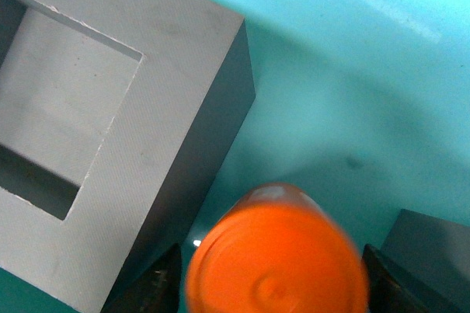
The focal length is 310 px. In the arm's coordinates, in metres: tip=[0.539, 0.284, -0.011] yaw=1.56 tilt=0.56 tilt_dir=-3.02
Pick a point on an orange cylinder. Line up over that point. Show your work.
Orange cylinder: at (276, 283)
Going straight down, the gripper lands at: (264, 251)
Gap right in the picture: about 0.003 m
Gap up in the picture: about -0.003 m
Picture right, in the arm's axes = (cos(yaw), sin(yaw)) = (cos(1.56), sin(1.56)) = (0.011, 1.000)
Picture up, in the arm's axes = (-sin(yaw), cos(yaw)) = (-1.000, 0.011)
Move = gap right * picture right + gap up * picture up = 0.003 * (0.011, 1.000) + (-0.003) * (-1.000, 0.011) = (0.003, 0.003) m
Goal = tip + move = (0.539, 0.284) + (0.003, 0.003) = (0.542, 0.287) m
Distance to move = sqrt(0.003^2 + 0.003^2) = 0.004 m
Lined up before the move (within 0.02 m)? 0.004 < 0.02, so yes
